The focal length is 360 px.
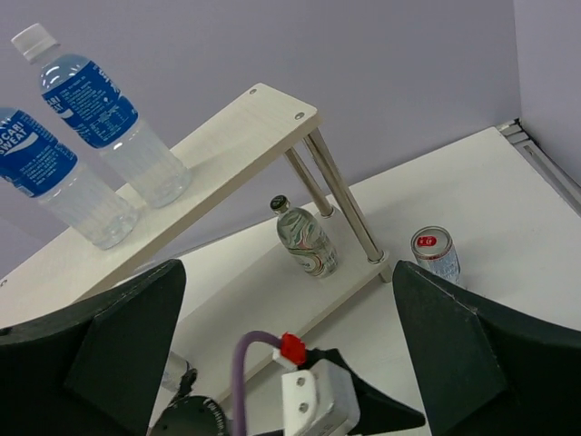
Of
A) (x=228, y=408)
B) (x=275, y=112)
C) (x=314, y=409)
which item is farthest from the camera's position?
(x=228, y=408)

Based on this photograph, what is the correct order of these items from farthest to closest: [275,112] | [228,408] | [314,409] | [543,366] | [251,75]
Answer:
[251,75], [228,408], [275,112], [314,409], [543,366]

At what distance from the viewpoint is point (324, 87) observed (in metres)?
0.66

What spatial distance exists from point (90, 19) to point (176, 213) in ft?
1.38

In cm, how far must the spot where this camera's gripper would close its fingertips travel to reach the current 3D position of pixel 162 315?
5.2

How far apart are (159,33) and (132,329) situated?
61.9 cm

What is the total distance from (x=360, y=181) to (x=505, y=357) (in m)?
0.76

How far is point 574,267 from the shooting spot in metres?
0.48

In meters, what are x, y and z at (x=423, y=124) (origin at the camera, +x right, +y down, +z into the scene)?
(0.272, -0.183, 0.710)

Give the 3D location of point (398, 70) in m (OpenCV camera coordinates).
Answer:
(0.197, -0.261, 0.633)

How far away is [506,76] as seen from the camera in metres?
0.64

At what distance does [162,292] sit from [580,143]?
2.096 feet

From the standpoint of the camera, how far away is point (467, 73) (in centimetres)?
63.4

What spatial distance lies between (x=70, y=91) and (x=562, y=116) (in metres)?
0.66

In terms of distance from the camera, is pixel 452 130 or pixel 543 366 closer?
pixel 543 366

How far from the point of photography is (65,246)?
1.591 ft

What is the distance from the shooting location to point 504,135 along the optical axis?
68.9 cm

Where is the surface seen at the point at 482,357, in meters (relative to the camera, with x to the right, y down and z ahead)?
(0.043, 0.031, 0.078)

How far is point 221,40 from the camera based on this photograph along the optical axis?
1.966ft

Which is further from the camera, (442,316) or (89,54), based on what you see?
(89,54)

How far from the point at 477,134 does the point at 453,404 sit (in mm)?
747

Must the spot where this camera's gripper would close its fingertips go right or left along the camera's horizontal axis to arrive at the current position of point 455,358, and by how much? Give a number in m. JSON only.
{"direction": "right", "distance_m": 0.043}

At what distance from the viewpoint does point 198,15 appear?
0.57 metres

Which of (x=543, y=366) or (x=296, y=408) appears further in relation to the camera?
(x=296, y=408)

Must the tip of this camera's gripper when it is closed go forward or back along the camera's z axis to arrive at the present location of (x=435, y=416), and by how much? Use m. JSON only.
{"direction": "back", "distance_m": 0.044}

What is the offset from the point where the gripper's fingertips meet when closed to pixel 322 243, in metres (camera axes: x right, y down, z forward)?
(0.055, 0.021, 0.406)

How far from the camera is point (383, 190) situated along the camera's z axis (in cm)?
74.9
